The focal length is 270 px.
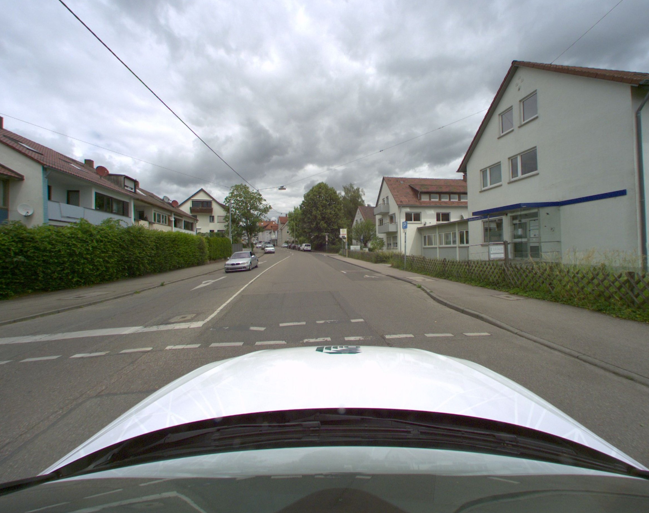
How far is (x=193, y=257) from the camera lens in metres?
22.5

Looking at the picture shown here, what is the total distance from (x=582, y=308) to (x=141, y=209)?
34226 mm

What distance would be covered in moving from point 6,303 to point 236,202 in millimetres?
41636

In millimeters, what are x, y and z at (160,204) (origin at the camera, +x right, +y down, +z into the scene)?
(-19439, -6145, 32789)

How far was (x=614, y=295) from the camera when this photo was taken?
555cm

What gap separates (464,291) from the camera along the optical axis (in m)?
8.31

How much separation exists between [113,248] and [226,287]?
7022 mm

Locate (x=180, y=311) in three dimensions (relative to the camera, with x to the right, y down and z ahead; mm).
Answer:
(-3660, 1383, 7178)

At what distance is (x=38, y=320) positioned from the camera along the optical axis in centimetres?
736

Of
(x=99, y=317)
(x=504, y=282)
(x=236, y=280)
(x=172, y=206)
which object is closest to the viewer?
(x=99, y=317)

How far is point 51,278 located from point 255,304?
9.93 m

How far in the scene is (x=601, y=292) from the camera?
222 inches

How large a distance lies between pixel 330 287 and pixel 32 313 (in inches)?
334

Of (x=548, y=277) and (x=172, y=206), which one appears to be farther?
(x=172, y=206)

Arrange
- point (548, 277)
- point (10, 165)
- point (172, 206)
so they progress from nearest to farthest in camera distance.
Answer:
1. point (548, 277)
2. point (10, 165)
3. point (172, 206)

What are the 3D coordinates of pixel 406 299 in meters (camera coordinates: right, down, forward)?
(2.34, 1.19, 7.71)

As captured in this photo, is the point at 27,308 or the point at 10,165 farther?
the point at 10,165

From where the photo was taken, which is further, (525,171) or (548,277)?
(525,171)

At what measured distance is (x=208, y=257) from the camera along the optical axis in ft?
84.8

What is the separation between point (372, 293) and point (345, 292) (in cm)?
87

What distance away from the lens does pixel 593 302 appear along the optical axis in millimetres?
5809

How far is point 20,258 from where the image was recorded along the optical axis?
997cm

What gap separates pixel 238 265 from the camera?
18741 millimetres
